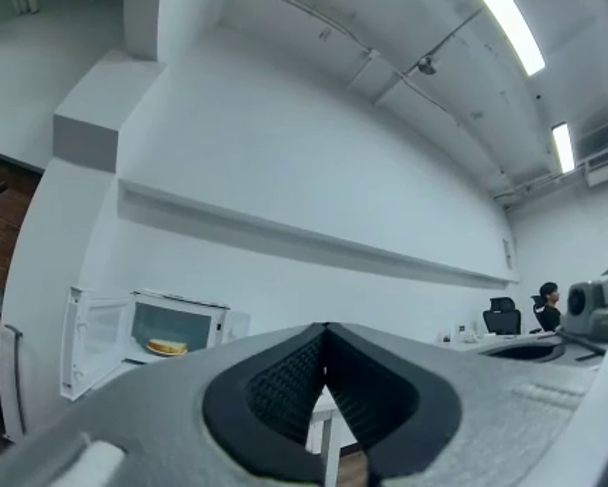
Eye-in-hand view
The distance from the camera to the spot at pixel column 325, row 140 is 58 in.
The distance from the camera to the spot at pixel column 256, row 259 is 49 in.
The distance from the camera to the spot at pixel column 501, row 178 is 99 in.
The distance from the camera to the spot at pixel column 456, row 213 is 86 in.
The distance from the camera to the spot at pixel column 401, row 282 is 67 in.
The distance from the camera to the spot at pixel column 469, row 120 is 79 in.
